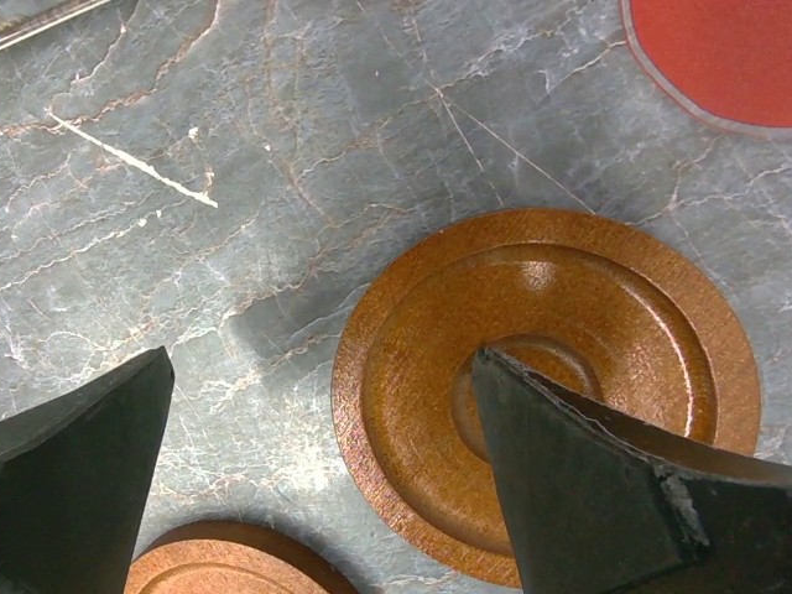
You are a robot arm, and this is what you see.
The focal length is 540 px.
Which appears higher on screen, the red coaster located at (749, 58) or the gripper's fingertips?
the red coaster located at (749, 58)
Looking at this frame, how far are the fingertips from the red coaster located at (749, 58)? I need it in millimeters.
roughly 129 mm
